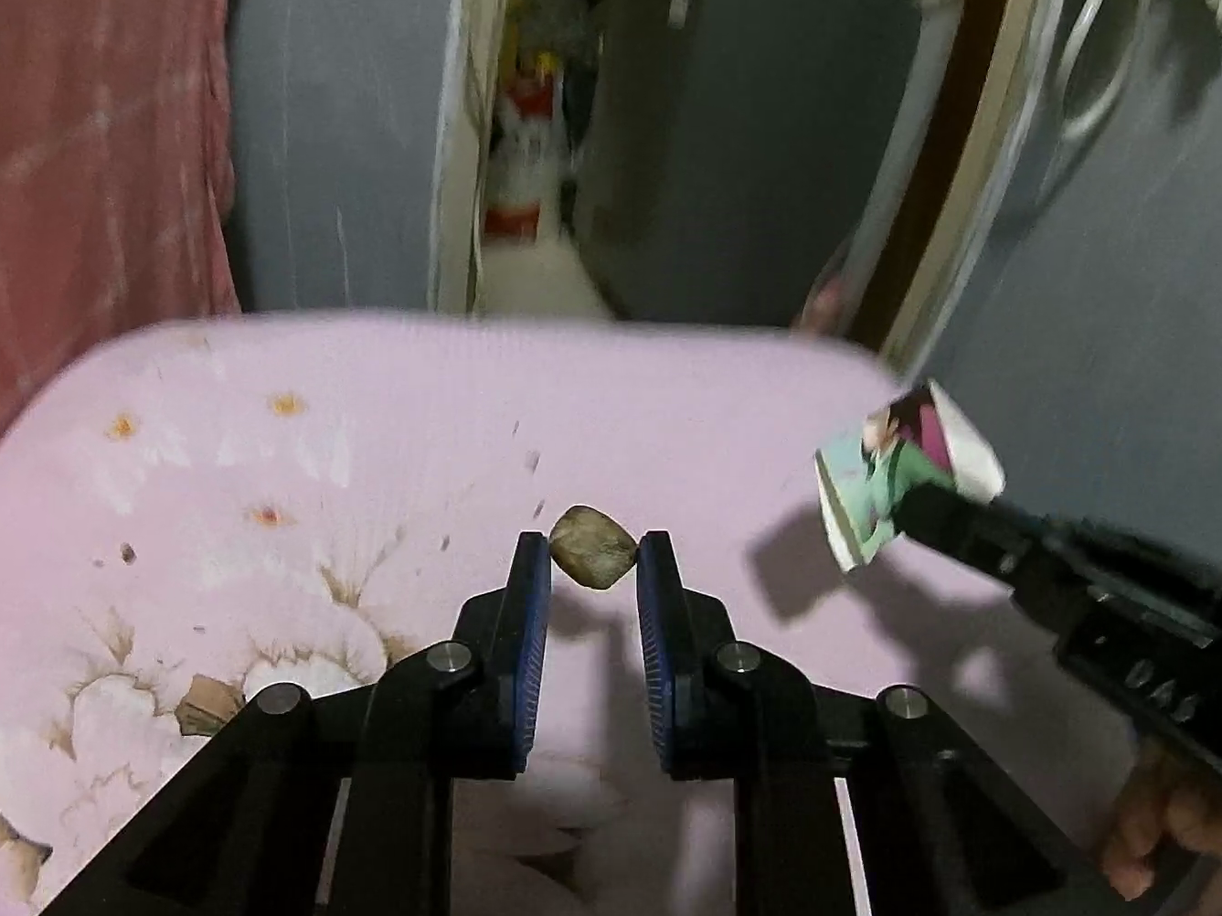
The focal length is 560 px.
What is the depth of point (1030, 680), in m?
0.135
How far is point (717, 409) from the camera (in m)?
0.233
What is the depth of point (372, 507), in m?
0.168
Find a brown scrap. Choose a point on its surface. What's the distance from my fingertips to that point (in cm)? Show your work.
Where the fingertips would meet: pixel (586, 551), depth ≈ 13.1 cm
Brown scrap: pixel (594, 559), depth ≈ 11.9 cm
Forward = object depth - fingertip depth = 11.9 - 13.1 = -1.2 cm
Right of the fingertips ≈ 0.2 cm
Down from the fingertips ≈ -0.1 cm
Distance = √(forward² + right² + down²) = √((-1.2)² + 0.2² + (-0.1)²) = 1.2 cm
